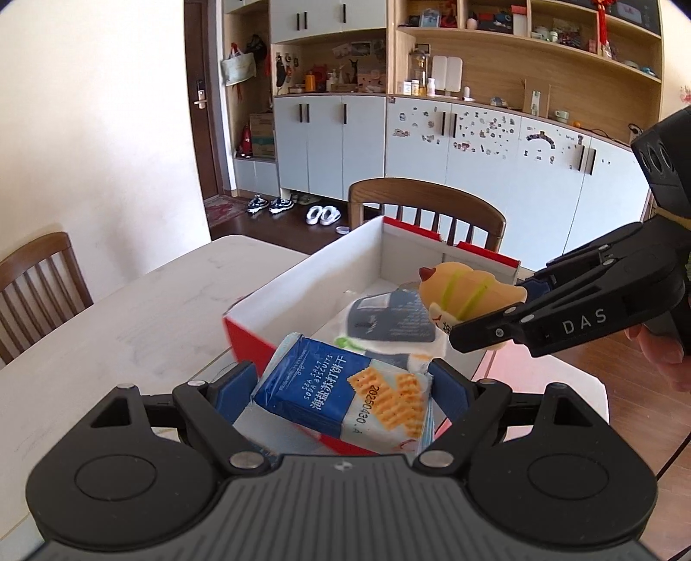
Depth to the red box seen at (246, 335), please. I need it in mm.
266 mm
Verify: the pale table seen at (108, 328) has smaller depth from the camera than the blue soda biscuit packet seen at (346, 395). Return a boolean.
false
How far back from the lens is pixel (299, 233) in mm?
2325 mm
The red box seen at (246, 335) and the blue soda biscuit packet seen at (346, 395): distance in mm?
171 mm
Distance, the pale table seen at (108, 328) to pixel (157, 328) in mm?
97 mm
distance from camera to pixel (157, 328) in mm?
401 mm
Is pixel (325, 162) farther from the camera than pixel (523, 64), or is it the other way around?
pixel (325, 162)
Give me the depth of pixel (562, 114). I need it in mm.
1397 mm
